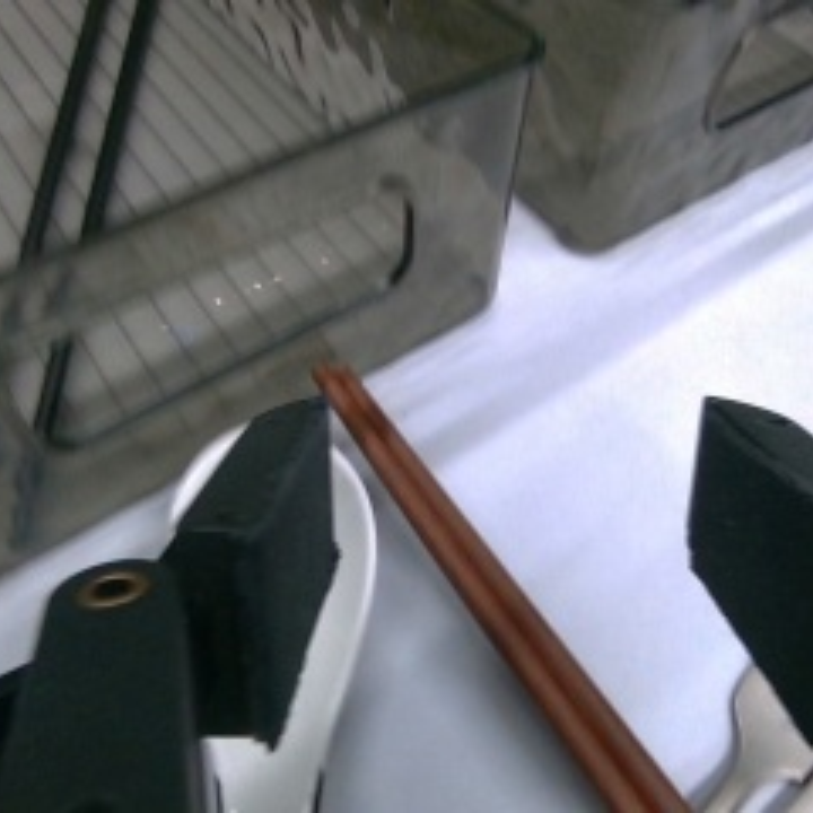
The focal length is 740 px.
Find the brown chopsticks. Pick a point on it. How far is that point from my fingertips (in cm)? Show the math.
Where the fingertips would meet: at (517, 448), depth ≈ 11.2 cm
Brown chopsticks: at (496, 601), depth ≈ 14.5 cm
Ahead = object depth − fingertip depth = 14.5 − 11.2 = 3.3 cm
Right of the fingertips ≈ -0.1 cm
Down from the fingertips ≈ 3.2 cm
Total distance = √(ahead² + right² + down²) = √(3.3² + (-0.1)² + 3.2²) = 4.6 cm
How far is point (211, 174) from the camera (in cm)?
22.6
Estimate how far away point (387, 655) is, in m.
0.152
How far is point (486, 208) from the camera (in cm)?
16.8
